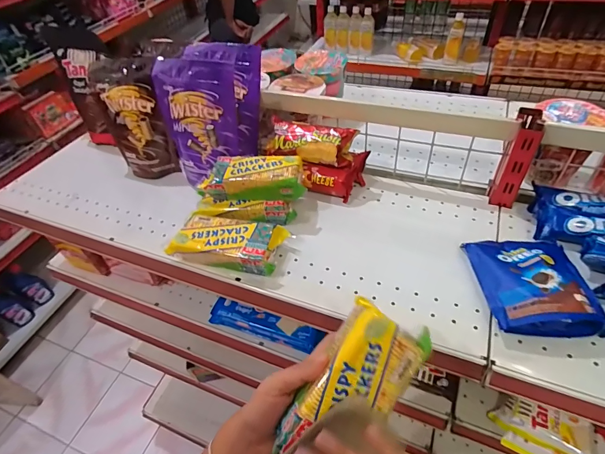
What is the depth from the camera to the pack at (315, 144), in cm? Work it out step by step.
Edges: (261, 139), (349, 154)
Physical span across the line of sight: about 15.0 cm
Span in pixels = sqrt((349 - 261)^2 + (154 - 139)^2) = 89 px
Focal length: about 360 px
Distance = focal length * physical span / span in pixels = 360 * 15.0 / 89 = 60.7 cm
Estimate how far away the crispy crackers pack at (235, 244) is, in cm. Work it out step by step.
Edges: (166, 246), (275, 266)
Physical span across the line of sight: about 16.5 cm
Span in pixels = sqrt((275 - 166)^2 + (266 - 246)^2) = 111 px
Distance = focal length * physical span / span in pixels = 360 * 16.5 / 111 = 53.5 cm
